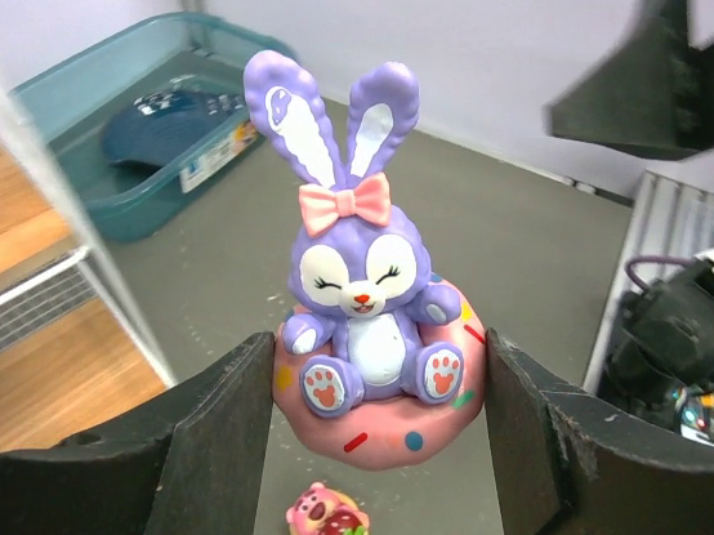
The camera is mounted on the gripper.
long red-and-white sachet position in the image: not in this picture
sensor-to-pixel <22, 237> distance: 238 mm
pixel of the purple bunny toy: <349, 280>
